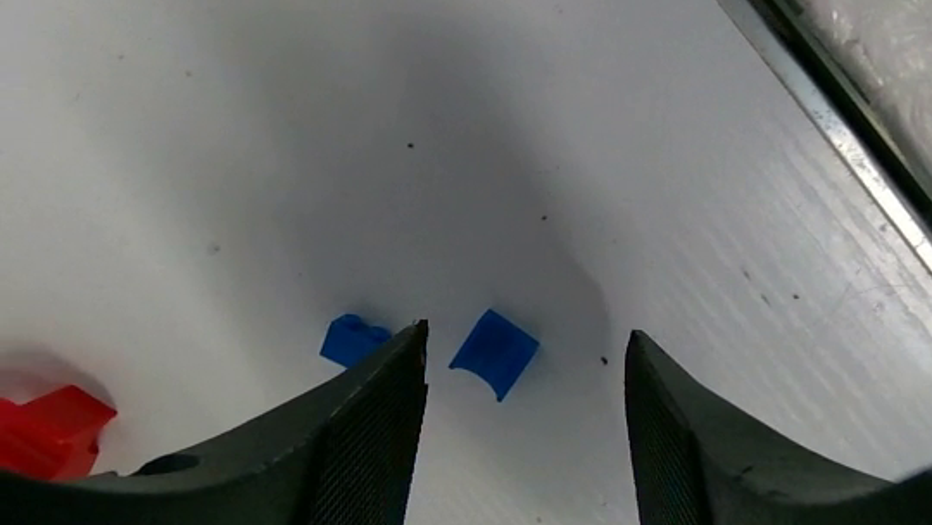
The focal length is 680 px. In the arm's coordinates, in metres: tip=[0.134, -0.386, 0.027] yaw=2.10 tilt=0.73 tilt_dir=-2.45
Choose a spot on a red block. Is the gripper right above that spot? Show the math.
Red block: at (47, 432)
Going straight down, the gripper lands at: (538, 321)
Error right in the picture ≈ -0.128 m
Error up in the picture ≈ -0.032 m
Picture right, in the arm's axes = (cos(yaw), sin(yaw)) = (cos(2.10), sin(2.10)) = (-0.505, 0.863)
Picture up, in the arm's axes = (-sin(yaw), cos(yaw)) = (-0.863, -0.505)
Move = error right × picture right + error up × picture up = -0.128 × (-0.505, 0.863) + (-0.032) × (-0.863, -0.505) = (0.092, -0.094) m
Goal = tip + move = (0.134, -0.386) + (0.092, -0.094) = (0.226, -0.480) m
Length of the move = √(0.092² + (-0.094)²) = 0.132 m
Lined up (within 0.02 m)? 0.132 ≥ 0.02, so no
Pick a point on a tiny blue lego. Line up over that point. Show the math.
Tiny blue lego: at (496, 353)
Going straight down, the gripper lands at: (538, 321)
Error right in the picture ≈ -0.010 m
Error up in the picture ≈ -0.008 m
Picture right, in the arm's axes = (cos(yaw), sin(yaw)) = (cos(2.10), sin(2.10)) = (-0.505, 0.863)
Picture up, in the arm's axes = (-sin(yaw), cos(yaw)) = (-0.863, -0.505)
Move = error right × picture right + error up × picture up = -0.010 × (-0.505, 0.863) + (-0.008) × (-0.863, -0.505) = (0.012, -0.005) m
Goal = tip + move = (0.134, -0.386) + (0.012, -0.005) = (0.146, -0.391) m
Length of the move = √(0.012² + (-0.005)²) = 0.013 m
Lined up to begin with (within 0.02 m)? 0.013 < 0.02, so yes
